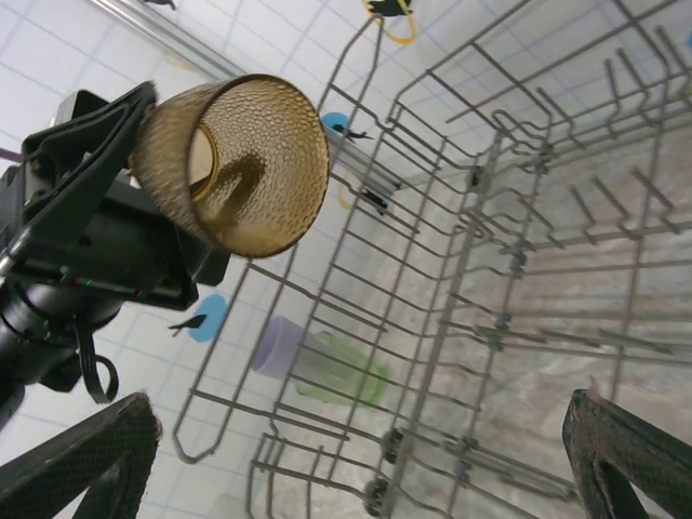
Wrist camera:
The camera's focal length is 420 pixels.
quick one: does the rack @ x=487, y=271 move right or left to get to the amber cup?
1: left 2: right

1

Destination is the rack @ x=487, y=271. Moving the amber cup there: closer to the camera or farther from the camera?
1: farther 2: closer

1

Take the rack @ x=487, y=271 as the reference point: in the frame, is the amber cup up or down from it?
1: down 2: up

2

